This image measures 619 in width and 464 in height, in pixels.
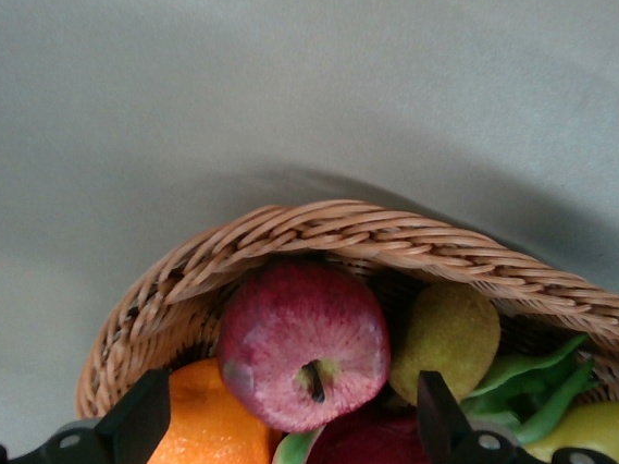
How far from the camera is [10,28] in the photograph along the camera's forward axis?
20.8cm

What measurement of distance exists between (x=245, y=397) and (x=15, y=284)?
0.179m

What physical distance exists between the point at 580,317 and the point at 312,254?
0.121 metres

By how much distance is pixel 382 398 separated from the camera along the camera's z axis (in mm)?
218

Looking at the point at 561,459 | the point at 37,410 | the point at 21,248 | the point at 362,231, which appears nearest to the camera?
the point at 561,459

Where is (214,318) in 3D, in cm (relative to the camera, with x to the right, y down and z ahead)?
(-5.3, 4.9, 24.0)

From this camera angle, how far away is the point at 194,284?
0.177 metres

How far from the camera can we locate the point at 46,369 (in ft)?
0.903

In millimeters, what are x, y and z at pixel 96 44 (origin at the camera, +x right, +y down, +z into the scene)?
(-104, -92, 208)

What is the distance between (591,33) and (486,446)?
19.6 cm

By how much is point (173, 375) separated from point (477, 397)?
157mm

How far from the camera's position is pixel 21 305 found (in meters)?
0.260

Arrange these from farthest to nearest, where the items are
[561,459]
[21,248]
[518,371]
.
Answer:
[21,248], [518,371], [561,459]

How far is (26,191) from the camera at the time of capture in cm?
23.5

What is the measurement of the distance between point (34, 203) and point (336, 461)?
21.1 centimetres

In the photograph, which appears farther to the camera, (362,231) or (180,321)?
(180,321)

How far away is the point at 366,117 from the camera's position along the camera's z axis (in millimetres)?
214

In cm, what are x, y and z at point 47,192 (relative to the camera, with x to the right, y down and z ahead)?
(-14.5, -2.2, 23.5)

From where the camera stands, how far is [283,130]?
0.218m

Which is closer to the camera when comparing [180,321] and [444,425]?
[444,425]

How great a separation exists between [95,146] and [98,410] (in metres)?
0.133

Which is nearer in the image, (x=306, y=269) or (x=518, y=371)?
(x=306, y=269)

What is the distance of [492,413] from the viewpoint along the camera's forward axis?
21.5 centimetres
